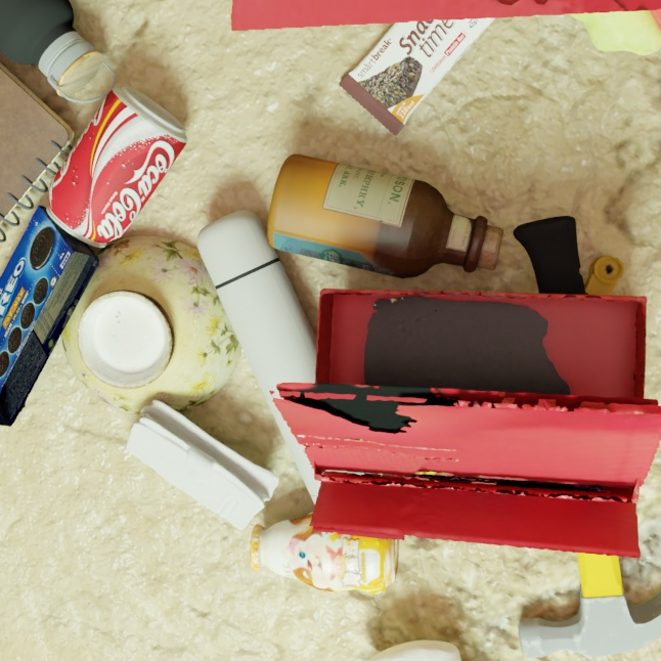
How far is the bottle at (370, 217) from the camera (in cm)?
64.7
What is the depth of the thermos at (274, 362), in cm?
68.6
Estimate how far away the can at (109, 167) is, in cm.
67.7
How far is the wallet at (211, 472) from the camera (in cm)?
70.8
